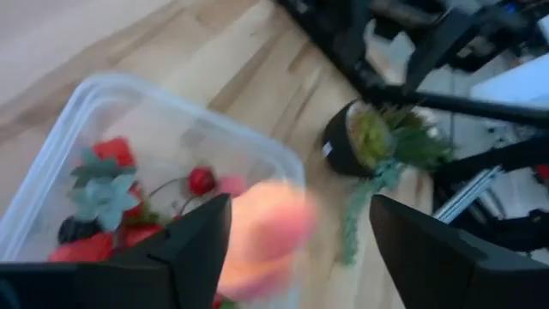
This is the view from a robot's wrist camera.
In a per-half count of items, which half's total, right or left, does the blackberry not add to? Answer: Right.
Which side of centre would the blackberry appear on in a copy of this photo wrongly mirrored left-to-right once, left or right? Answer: Right.
